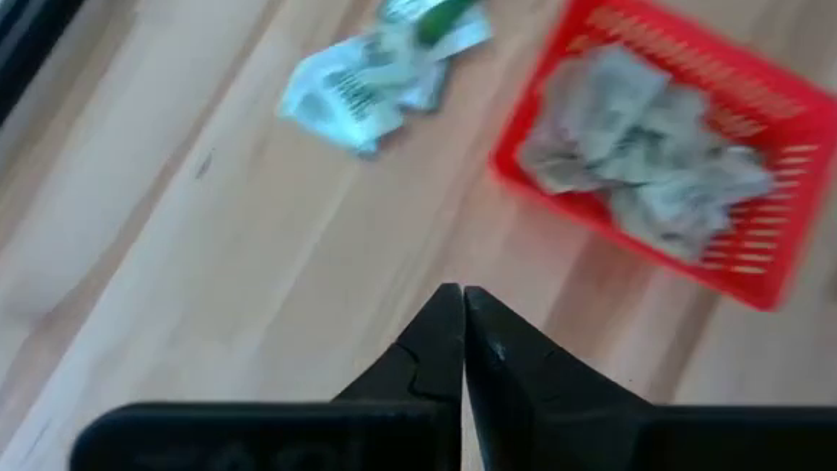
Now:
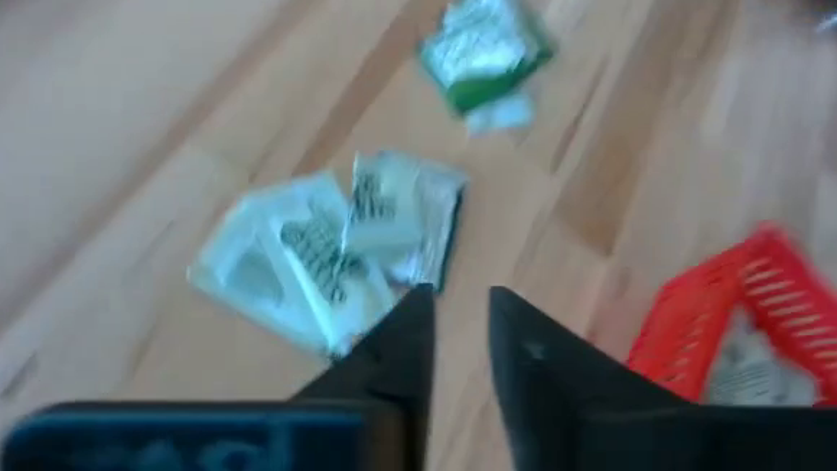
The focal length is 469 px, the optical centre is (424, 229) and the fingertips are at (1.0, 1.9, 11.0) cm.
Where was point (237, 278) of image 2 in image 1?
[304, 109]
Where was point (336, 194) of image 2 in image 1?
[358, 51]
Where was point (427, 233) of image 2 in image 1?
[422, 71]
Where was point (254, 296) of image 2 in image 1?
[314, 119]
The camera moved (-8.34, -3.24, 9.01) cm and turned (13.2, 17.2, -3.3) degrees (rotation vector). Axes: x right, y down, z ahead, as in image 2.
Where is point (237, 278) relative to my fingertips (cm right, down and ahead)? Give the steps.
In image 1: (304, 109)
Lens distortion: small
Corrected for the turn = (304, 109) rotated by (-13.2, -17.2, 3.3) degrees = (149, 201)
Shift in x = 149 − 237 = -88 px
Pixels from centre = 149 − 424 = -275 px
Depth = (focal length × move right − pixels from centre × move ahead) / shift = (469 × (-8.34) − (-275) × 9.01) / (-88) = (-3911.46 − (-2477.75)) / (-88) = -1433.71 / (-88) = 16.3 cm
Right of the camera = (x − centre x) × depth / focal length = (237 − 424) × 16.3 / 469 = -6.5 cm
Down from the camera = (y − centre y) × depth / focal length = (278 − 229) × 16.3 / 469 = 1.7 cm
From the fingertips = (right, down, depth) − fingertips = (-6.5, 1.7, 16.3) − (1.0, 1.9, 11.0) = (-7.5, -0.2, 5.3) cm
Would closing now pinch that exact spot? no
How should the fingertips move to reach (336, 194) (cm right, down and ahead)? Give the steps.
In image 1: (358, 51)
Lens distortion: small
Corrected for the turn = (358, 51) rotated by (-13.2, -17.2, 3.3) degrees = (220, 150)
Shift in x = 220 − 336 = -116 px
Pixels from centre = 220 − 424 = -204 px
Depth = (focal length × move right − pixels from centre × move ahead) / shift = (469 × (-8.34) − (-204) × 9.01) / (-116) = (-3911.46 − (-1838.04)) / (-116) = -2073.42 / (-116) = 17.9 cm
Right of the camera = (x − centre x) × depth / focal length = (336 − 424) × 17.9 / 469 = -3.4 cm
Down from the camera = (y − centre y) × depth / focal length = (194 − 229) × 17.9 / 469 = -1.3 cm
From the fingertips = (right, down, depth) − fingertips = (-3.4, -1.3, 17.9) − (1.0, 1.9, 11.0) = (-4.4, -3.2, 6.9) cm
Would closing now pinch that exact spot? no
